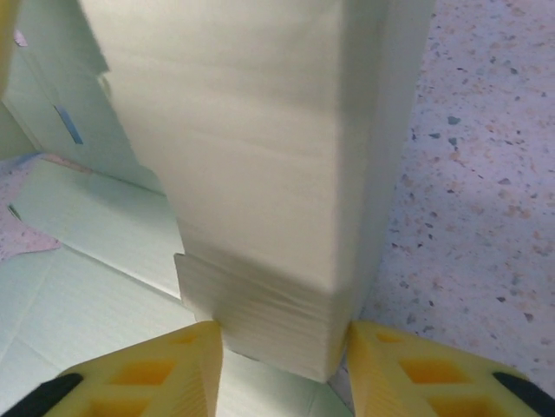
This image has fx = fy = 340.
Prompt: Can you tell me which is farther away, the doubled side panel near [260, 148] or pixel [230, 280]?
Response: Pixel [230, 280] is farther.

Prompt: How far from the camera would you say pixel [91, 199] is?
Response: 6.7 inches from the camera.

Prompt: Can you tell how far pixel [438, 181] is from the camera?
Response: About 4.9 inches.

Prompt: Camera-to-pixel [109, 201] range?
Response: About 6.6 inches.

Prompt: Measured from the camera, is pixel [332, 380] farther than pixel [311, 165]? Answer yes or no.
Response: yes

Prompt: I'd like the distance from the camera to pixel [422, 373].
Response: Depth: 2.8 inches.

